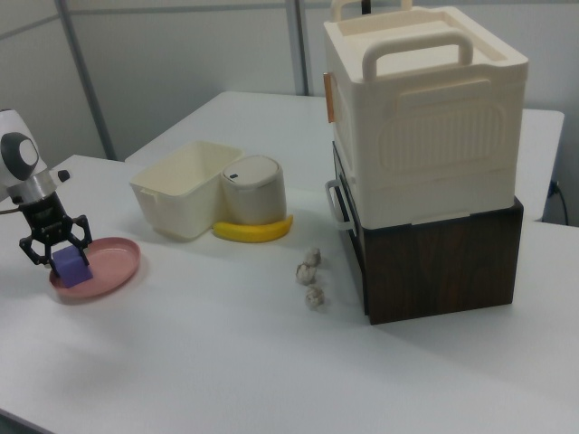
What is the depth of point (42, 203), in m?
1.098
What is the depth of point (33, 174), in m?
1.075
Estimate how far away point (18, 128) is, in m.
1.044
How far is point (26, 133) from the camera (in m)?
1.066
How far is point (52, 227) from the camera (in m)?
1.141
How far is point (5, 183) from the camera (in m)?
0.989
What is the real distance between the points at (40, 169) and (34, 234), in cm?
14.1
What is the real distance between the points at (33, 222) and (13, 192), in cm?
7.3
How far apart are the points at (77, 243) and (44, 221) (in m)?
0.089
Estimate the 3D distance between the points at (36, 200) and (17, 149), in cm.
14.8
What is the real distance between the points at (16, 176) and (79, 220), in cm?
20.3
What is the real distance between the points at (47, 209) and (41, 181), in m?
0.059
